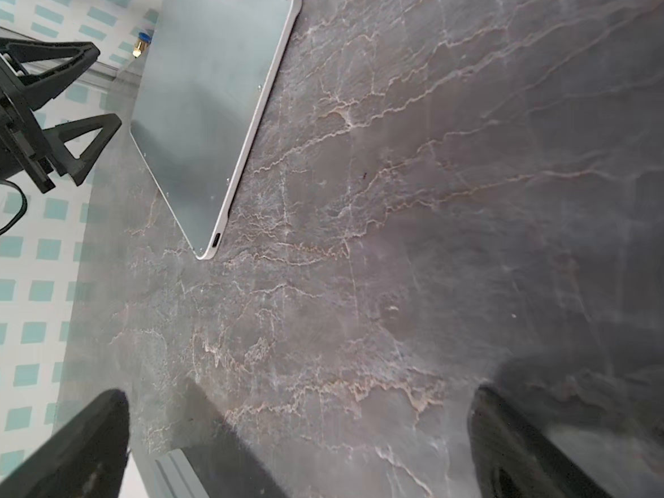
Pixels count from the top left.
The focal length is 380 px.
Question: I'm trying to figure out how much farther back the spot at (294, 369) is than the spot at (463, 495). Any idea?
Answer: 2.1 in.

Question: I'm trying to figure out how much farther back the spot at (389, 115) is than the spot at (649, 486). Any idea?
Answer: 2.0 in.

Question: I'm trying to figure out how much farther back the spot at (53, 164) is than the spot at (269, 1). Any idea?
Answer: 5.5 in.

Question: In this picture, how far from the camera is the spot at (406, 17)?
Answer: 5.2 in.

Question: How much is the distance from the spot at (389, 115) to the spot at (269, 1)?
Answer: 4.4 in.

